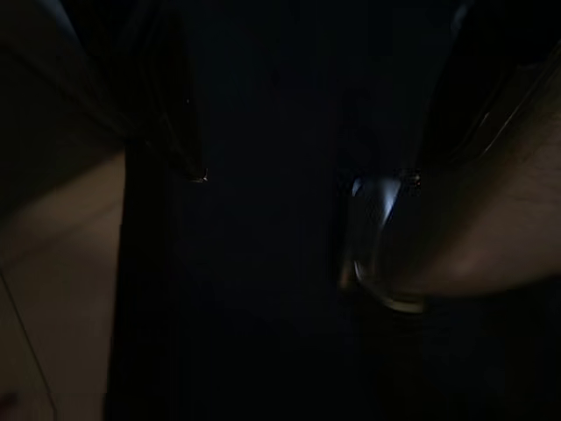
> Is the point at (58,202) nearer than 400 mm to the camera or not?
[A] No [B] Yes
[A]
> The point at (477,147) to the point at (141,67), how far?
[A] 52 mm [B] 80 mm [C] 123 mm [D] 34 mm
[B]
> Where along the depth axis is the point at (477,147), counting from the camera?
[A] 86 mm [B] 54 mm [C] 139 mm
[A]
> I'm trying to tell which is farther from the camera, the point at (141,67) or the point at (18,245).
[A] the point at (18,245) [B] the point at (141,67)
[A]
